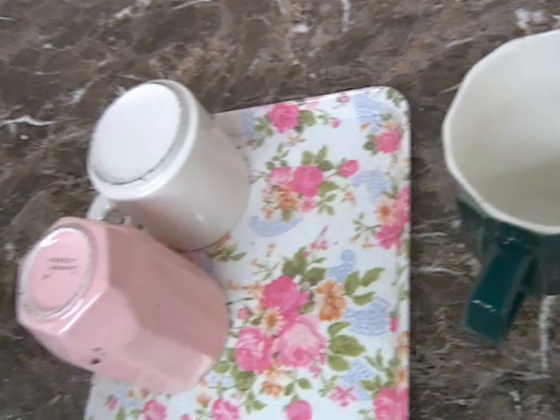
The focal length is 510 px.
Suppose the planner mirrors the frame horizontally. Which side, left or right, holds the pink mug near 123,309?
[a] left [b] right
[b]
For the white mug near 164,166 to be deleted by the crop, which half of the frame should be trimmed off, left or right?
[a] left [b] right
[a]
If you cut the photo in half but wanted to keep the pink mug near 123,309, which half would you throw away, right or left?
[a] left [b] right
[b]
